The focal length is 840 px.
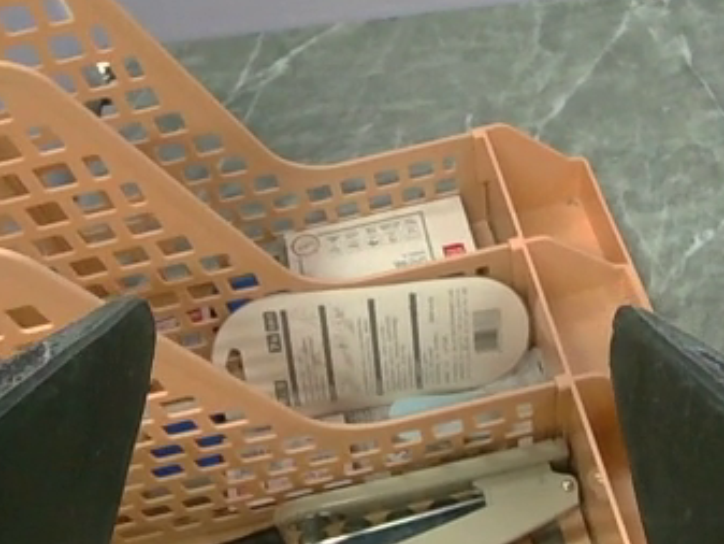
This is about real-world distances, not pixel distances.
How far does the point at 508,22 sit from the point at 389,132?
14.0 cm

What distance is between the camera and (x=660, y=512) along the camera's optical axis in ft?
0.405

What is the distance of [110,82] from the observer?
404mm

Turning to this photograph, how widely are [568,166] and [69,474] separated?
0.441m

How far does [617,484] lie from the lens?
16.76 inches

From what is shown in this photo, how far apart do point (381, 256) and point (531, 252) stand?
0.320ft

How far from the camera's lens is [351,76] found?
2.113ft

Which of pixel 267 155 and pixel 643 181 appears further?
pixel 643 181

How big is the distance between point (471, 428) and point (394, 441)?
0.125 feet

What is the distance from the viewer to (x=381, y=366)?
0.458 meters

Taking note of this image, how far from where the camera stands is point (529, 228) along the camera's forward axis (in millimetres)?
530

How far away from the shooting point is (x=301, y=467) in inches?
16.30

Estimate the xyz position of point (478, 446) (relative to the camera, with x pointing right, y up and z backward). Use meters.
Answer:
(0.059, -0.088, -0.431)

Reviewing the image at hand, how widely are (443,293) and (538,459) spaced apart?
0.096 meters

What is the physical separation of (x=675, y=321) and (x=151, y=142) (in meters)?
0.313

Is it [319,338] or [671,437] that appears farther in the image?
[319,338]

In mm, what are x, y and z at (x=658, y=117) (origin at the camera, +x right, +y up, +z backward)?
(206, 108, -573)

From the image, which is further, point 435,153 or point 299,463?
point 435,153

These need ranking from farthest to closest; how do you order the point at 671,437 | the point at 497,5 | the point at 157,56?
the point at 497,5, the point at 157,56, the point at 671,437

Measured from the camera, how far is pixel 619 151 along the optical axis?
0.562 m

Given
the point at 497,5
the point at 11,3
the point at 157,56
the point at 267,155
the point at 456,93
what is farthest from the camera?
the point at 497,5

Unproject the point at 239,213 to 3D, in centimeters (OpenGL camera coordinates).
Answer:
(-7.2, 3.5, -50.0)

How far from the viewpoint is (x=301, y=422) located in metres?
0.372
